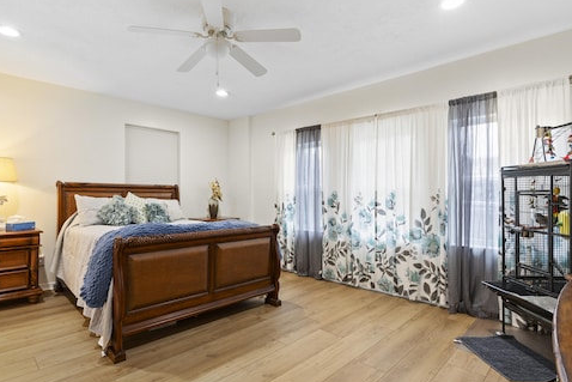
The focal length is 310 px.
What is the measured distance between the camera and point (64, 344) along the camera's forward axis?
2314mm

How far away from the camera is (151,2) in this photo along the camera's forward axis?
2203 millimetres

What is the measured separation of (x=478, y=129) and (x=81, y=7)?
3625 millimetres

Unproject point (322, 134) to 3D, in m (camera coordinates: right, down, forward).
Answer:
(0.48, -0.79, 4.47)

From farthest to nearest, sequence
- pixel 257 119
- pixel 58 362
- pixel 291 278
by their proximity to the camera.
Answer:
pixel 257 119
pixel 291 278
pixel 58 362

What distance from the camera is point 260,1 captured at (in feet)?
7.42

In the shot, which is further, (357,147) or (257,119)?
(257,119)

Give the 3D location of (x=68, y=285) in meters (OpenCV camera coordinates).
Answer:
(-2.35, 1.02, 3.14)

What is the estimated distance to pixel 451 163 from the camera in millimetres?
3375

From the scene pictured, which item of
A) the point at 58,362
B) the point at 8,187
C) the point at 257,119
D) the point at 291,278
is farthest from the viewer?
the point at 257,119

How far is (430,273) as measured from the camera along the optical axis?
355 cm

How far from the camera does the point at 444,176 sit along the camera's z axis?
3.49 meters

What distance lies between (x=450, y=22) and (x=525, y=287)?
7.26 feet

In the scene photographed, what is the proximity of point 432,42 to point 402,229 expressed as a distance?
195cm

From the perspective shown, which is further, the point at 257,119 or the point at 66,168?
the point at 257,119

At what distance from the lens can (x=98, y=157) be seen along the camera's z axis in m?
4.05

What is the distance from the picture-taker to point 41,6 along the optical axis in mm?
2159

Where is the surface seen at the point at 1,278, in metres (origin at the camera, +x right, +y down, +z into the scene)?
(-2.89, 0.89, 2.88)

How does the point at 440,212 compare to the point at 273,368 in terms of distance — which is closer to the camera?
the point at 273,368

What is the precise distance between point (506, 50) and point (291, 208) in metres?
3.07

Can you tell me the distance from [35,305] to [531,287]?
460 cm

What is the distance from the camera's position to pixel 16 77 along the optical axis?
337 cm

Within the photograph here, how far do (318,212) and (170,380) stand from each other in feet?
9.75
